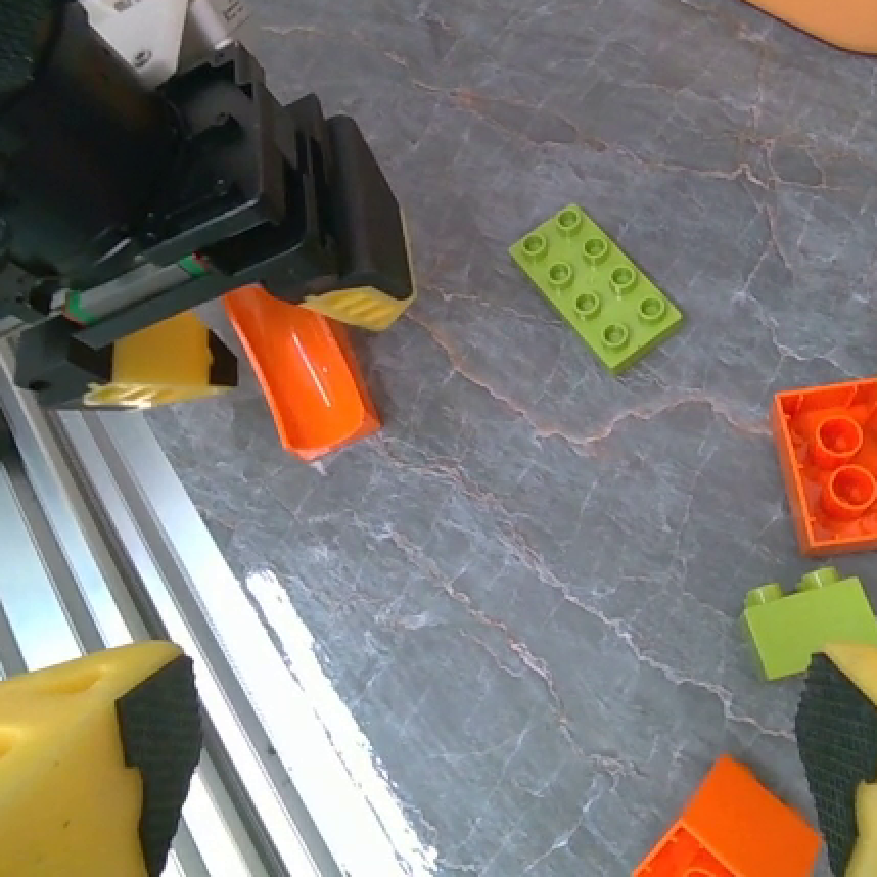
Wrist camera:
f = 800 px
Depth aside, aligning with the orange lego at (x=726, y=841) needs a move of 2.3 inches right and 4.7 inches down.
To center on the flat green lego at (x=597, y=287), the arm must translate right.
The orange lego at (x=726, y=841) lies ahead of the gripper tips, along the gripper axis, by 2.3 inches.
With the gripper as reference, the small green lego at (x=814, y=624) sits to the right.
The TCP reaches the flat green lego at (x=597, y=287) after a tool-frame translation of 1.4 inches right, 0.9 inches down and 8.0 inches forward.
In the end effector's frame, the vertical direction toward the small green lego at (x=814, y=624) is down.
